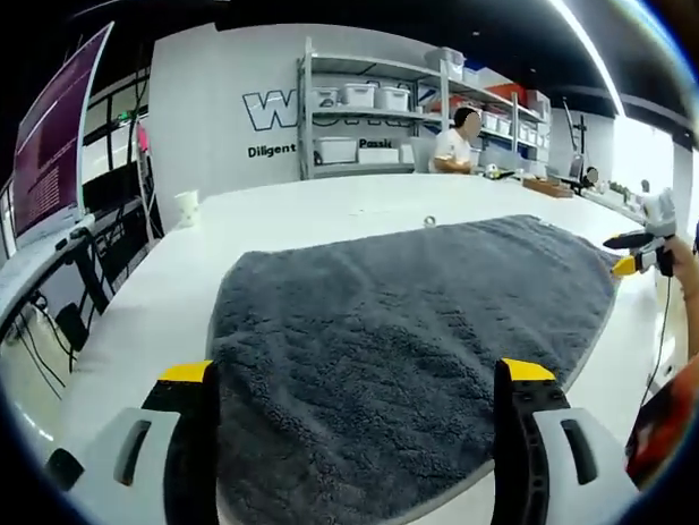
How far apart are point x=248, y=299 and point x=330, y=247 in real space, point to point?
I'd say 149 mm.
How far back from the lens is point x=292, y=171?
Roughly 2537 mm.
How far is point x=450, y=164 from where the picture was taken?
About 1740 mm.
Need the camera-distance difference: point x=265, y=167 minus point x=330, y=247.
Roughly 2071 mm farther from the camera.
